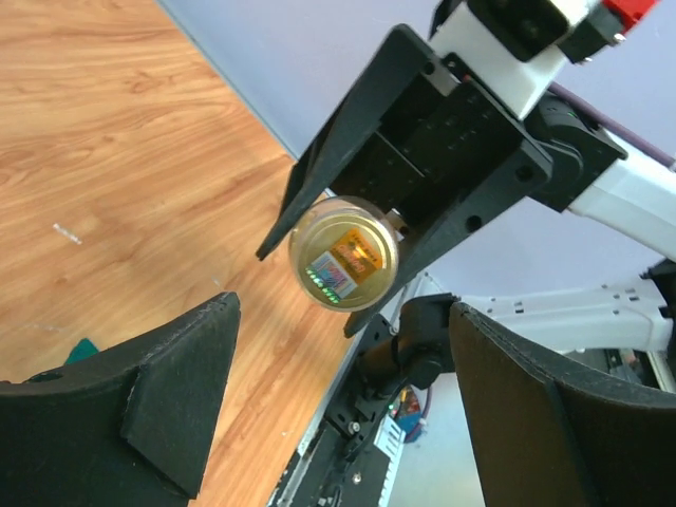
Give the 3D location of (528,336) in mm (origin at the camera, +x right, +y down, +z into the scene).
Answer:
(184, 79, 411)

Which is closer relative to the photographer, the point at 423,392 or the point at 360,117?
the point at 360,117

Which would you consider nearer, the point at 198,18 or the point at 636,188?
the point at 636,188

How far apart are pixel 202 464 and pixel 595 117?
32.9 cm

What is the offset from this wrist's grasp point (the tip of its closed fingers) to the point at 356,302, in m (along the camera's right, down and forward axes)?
(0.005, -0.001, 0.011)

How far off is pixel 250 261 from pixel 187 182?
0.121 meters

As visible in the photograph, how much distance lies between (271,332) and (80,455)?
40.8 centimetres

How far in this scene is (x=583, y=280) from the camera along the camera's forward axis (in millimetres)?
701

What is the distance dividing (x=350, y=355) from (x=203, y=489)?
24.4 cm

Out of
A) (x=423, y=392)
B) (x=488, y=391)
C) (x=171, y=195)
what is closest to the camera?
(x=488, y=391)

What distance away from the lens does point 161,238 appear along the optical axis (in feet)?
1.401

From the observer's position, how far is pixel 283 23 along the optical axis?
2.214 feet

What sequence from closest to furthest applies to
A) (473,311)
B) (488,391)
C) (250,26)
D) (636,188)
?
(488,391), (473,311), (636,188), (250,26)

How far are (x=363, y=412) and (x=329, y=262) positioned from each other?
37.2 cm

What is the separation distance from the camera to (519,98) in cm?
20.0

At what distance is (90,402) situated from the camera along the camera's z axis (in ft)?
0.213

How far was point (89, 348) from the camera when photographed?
0.954ft

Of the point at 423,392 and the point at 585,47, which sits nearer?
the point at 585,47

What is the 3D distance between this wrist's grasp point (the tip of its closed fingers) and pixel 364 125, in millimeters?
91

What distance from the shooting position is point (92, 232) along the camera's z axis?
0.378m

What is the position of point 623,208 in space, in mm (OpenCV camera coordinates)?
(207, -36, 302)

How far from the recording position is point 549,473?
75 millimetres

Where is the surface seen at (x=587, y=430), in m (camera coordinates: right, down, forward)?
(0.038, 0.027, 0.063)

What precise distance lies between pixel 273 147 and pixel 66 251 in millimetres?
370

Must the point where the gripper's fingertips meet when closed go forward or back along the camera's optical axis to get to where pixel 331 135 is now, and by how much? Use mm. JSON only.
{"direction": "forward", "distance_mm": 43}

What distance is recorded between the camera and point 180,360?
0.099 metres

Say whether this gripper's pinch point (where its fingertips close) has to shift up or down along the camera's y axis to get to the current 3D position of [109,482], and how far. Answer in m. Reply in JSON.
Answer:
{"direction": "down", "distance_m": 0.022}
